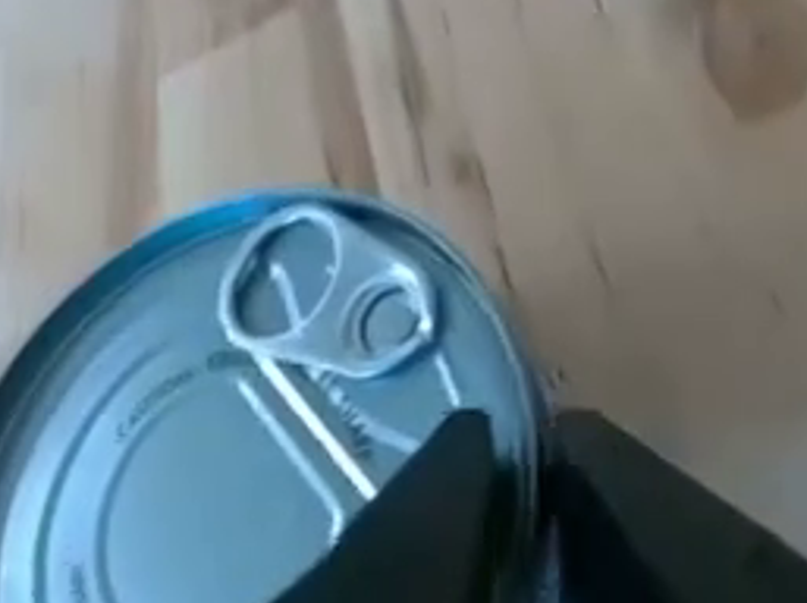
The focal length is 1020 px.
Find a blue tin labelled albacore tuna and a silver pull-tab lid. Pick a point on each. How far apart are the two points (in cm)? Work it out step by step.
Blue tin labelled albacore tuna: pixel (233, 384), depth ≈ 13.0 cm
Silver pull-tab lid: pixel (331, 340), depth ≈ 12.6 cm
Offset across the image ≈ 1.4 cm
Depth offset = 13.0 - 12.6 = 0.4 cm
Total distance = sqrt(offset across the image^2 + depth offset^2) = sqrt(1.4^2 + 0.4^2) = 1.5 cm
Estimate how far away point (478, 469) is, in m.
0.089
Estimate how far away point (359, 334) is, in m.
0.125
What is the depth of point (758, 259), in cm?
14.0
